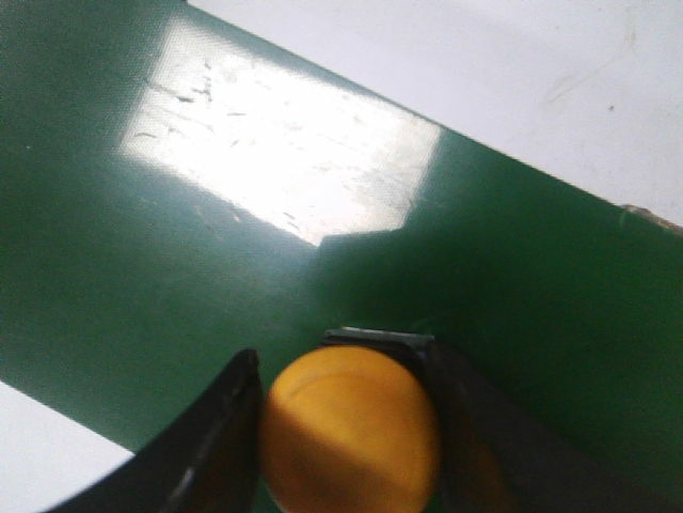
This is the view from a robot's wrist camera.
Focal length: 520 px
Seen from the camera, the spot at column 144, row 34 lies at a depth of 18.8 centimetres.
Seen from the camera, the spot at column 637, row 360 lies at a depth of 17.3 centimetres.
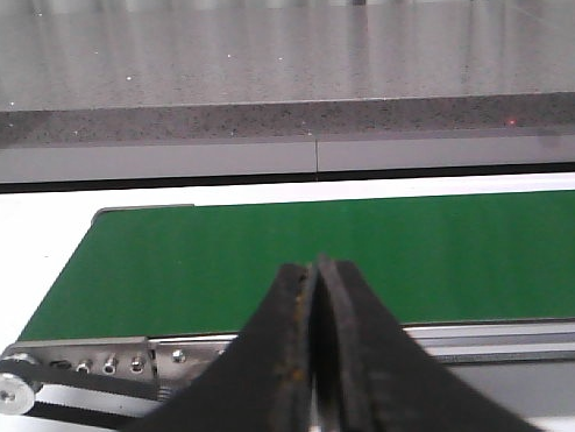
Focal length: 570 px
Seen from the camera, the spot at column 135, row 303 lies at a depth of 35.6 centimetres.
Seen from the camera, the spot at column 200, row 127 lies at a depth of 61.5 centimetres.
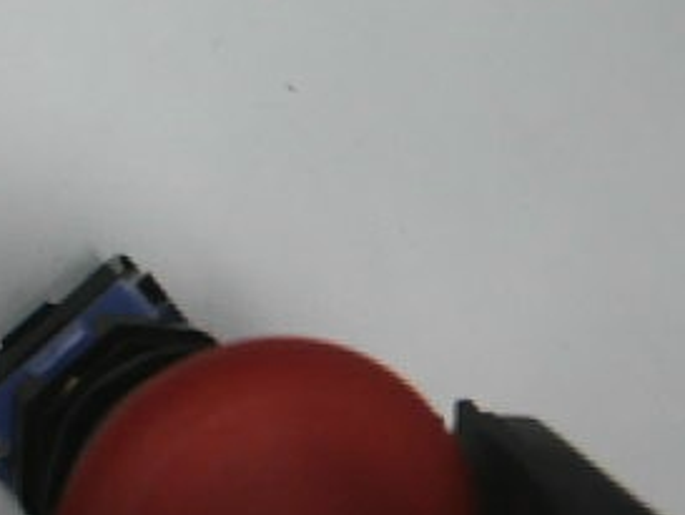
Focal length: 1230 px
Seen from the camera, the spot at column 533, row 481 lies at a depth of 10.6 centimetres.
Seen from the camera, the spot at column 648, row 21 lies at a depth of 21.6 centimetres.
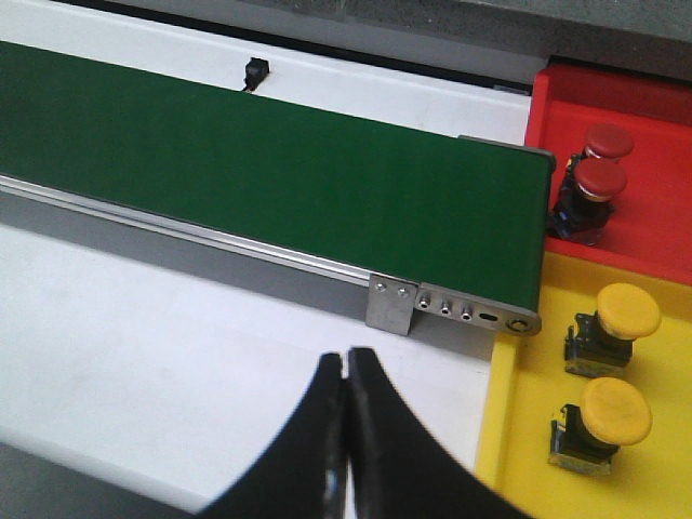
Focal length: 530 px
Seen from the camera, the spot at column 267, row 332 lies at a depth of 40.6 centimetres.
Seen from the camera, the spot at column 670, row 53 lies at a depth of 49.4 centimetres.
